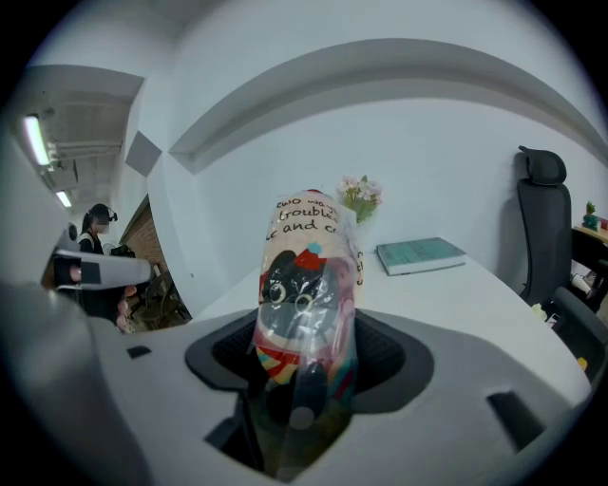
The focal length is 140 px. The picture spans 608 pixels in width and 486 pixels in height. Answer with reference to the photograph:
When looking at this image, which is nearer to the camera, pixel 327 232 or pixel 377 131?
pixel 327 232

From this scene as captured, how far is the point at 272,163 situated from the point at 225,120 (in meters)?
0.36

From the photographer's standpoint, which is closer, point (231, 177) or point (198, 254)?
point (231, 177)

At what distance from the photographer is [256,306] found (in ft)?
1.18

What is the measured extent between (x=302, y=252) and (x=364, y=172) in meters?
0.50

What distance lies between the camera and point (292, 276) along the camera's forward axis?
88 millimetres

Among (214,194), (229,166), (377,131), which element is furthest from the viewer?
(214,194)

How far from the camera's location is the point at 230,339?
0.212 feet

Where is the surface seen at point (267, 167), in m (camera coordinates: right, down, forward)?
(-0.161, -0.321, 0.576)

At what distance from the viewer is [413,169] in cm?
40.0

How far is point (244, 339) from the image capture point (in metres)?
0.08

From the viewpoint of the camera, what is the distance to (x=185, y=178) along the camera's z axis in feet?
2.26

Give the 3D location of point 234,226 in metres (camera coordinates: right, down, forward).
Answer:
(-0.380, -0.079, 0.729)

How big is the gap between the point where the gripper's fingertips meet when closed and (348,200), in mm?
376

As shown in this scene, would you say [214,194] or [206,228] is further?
[206,228]

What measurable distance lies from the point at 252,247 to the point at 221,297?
337 millimetres

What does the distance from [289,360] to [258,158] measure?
699 millimetres

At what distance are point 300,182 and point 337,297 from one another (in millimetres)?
537

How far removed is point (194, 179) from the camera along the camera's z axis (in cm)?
73.9

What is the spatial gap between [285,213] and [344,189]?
34.9cm

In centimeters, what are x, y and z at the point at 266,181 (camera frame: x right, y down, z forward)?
(-16.7, -26.2, 59.6)

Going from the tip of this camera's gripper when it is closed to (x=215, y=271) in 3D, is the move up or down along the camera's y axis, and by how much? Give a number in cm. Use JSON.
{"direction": "down", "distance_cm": 14.6}

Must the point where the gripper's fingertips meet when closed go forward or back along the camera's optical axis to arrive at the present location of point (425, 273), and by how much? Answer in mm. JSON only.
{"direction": "forward", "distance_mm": 214}

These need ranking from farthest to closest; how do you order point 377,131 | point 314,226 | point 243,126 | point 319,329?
point 243,126 > point 377,131 > point 314,226 > point 319,329

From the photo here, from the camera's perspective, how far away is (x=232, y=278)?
86.5 centimetres

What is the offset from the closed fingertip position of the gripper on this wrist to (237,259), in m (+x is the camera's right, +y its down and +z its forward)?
(-0.381, 0.057, 0.684)

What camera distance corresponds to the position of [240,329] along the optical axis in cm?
7.3
